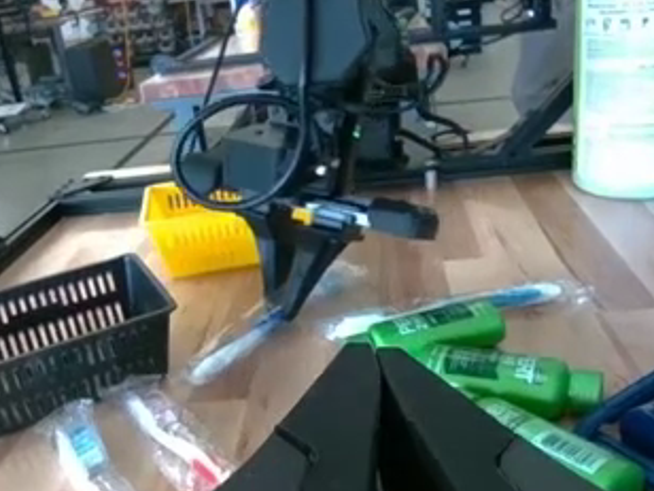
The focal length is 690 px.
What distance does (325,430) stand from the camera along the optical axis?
2.93 inches

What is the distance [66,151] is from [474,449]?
184.38 inches

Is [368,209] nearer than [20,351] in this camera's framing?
Yes

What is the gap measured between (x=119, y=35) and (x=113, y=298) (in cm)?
453.3

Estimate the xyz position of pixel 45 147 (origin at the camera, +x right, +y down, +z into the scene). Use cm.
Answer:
(-186.8, -64.5, 453.0)

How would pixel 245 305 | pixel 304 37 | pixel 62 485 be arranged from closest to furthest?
pixel 62 485
pixel 304 37
pixel 245 305

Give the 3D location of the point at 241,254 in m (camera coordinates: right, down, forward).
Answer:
(-0.074, 0.008, 0.585)

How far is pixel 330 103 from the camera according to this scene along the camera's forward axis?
0.42 metres

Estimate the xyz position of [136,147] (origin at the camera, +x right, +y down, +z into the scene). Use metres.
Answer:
(-1.169, -0.596, 4.217)

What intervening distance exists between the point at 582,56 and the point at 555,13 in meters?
1.24

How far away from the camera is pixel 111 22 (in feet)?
15.07

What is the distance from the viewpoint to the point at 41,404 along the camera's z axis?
15.82 inches

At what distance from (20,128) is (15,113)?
0.25 metres

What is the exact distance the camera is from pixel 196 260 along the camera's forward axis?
580mm

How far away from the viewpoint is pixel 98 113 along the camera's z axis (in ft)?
17.40

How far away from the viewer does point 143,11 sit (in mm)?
4557

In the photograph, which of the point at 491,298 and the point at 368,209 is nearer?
the point at 368,209

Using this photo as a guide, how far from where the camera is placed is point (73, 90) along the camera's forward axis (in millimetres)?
4696

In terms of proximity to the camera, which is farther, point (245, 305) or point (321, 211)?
point (245, 305)

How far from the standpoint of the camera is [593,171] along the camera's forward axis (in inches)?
25.67

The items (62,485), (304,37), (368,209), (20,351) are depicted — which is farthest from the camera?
(20,351)

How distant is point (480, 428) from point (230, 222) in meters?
0.51

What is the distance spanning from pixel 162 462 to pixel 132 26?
4.68 meters
